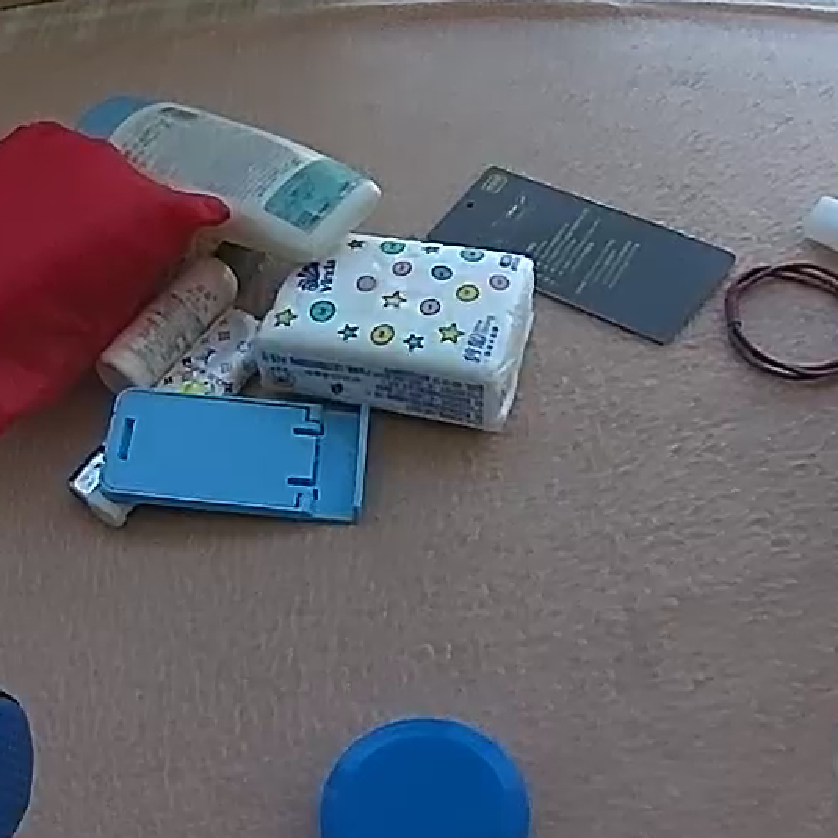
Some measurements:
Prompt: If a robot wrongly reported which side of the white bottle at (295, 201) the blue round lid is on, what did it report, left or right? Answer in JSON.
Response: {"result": "left"}

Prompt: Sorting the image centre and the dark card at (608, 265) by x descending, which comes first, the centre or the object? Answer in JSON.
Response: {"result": "the object"}

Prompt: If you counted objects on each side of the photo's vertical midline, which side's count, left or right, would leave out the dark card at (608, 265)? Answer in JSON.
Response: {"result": "left"}

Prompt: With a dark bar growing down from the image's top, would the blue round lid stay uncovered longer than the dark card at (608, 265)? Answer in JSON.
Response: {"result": "yes"}

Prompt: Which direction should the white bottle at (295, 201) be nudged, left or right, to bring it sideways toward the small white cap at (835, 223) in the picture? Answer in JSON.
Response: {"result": "right"}

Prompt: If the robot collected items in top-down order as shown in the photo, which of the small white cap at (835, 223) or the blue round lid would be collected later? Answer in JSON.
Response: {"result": "the blue round lid"}

